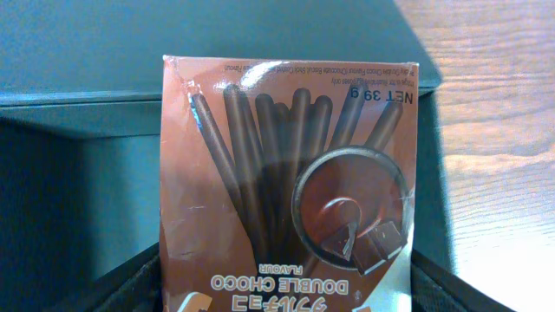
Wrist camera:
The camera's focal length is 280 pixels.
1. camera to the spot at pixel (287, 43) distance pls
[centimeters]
~13.2 centimeters
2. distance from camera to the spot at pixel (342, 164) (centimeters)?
~7.6 centimeters
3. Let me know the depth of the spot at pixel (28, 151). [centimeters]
~12.9 centimeters
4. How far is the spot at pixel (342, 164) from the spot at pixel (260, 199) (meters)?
~0.024 meters
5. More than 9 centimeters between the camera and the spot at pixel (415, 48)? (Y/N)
Y
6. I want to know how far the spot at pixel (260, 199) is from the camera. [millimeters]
~75 millimeters
